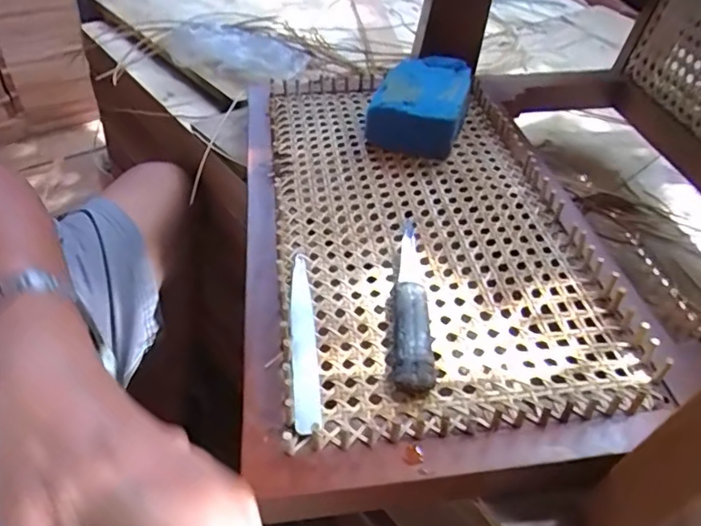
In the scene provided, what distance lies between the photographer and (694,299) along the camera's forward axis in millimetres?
524

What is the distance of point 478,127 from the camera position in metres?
0.59

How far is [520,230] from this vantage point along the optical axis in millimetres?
460

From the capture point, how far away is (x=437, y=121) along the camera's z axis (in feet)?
1.68

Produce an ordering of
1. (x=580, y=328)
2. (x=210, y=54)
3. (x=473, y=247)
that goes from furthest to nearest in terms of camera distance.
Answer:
(x=210, y=54), (x=473, y=247), (x=580, y=328)

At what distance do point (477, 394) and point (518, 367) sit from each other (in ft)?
0.12

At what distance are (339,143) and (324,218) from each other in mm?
129

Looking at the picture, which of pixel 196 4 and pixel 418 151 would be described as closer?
pixel 418 151

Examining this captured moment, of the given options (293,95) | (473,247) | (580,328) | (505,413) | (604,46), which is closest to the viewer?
(505,413)

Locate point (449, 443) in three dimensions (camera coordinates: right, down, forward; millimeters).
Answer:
(59, 107, 314)

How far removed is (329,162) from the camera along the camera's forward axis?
532 mm

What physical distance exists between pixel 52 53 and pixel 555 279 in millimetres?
1652

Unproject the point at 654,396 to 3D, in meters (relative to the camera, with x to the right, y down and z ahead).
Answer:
(0.195, 0.086, 0.341)

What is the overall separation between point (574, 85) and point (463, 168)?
0.23m

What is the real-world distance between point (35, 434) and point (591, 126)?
851 mm

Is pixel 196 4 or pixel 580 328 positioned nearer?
pixel 580 328

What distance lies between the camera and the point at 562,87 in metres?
0.65

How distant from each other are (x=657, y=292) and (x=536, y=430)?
0.29 meters

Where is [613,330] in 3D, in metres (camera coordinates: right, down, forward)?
(0.188, 0.048, 0.379)

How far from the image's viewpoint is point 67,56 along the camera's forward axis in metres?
1.55

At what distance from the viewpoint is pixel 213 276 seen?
755mm

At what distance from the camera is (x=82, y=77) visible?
156.7 centimetres
